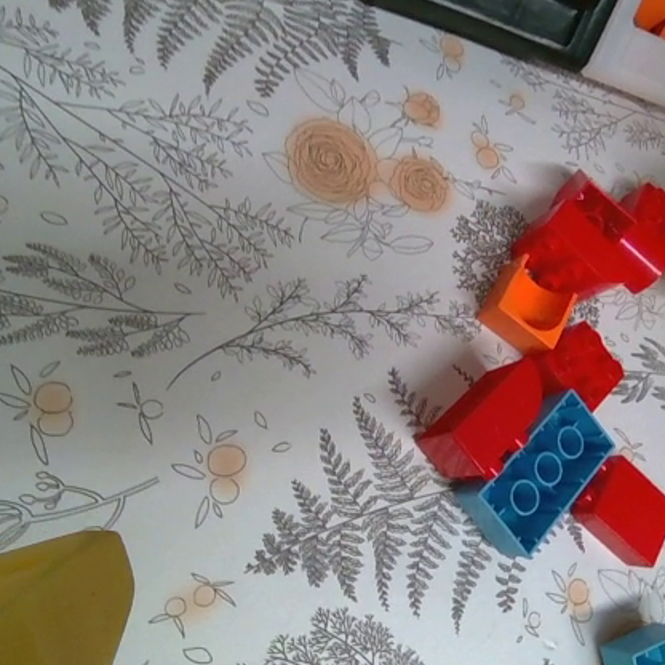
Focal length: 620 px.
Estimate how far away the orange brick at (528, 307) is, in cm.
26.5
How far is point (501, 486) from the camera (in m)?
0.239
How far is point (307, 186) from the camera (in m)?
0.256
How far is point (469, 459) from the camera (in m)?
0.221
